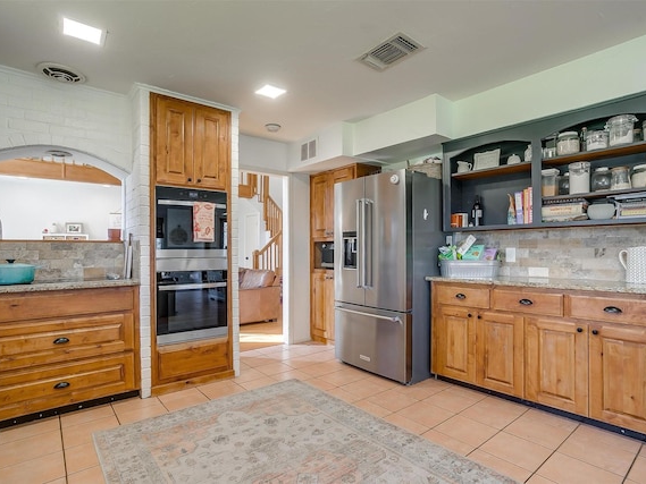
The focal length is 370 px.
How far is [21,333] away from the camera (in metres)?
2.68

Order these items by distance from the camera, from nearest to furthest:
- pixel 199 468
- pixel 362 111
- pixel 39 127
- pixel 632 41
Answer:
1. pixel 199 468
2. pixel 632 41
3. pixel 39 127
4. pixel 362 111

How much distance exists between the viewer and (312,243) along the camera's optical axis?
5095mm

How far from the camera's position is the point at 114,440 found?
2396mm

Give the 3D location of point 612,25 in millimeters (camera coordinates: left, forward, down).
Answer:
(-1856, 2314, -1389)

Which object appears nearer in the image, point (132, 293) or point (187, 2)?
point (187, 2)

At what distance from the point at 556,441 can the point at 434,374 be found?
4.06 feet

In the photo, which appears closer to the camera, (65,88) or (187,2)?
(187,2)

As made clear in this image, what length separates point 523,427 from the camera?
2493 mm

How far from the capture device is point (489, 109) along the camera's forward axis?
3289 millimetres

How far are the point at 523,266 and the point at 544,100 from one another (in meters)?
1.42

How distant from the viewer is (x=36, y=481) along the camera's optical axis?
2.00 meters

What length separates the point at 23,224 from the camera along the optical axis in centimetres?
694

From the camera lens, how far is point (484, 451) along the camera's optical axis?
7.21 ft

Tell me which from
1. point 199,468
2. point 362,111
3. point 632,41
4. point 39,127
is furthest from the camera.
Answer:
point 362,111

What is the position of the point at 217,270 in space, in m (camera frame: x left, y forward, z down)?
(1.00, 3.53, 0.27)

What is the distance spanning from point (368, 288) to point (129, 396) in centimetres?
228

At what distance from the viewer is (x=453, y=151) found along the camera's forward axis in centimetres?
355

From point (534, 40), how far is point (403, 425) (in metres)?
2.81

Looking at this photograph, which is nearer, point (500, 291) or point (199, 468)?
point (199, 468)

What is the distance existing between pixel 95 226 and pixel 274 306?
13.4 feet

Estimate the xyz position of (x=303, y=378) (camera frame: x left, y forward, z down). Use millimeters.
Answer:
(183, 3577, 1318)

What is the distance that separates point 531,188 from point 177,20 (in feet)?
9.45
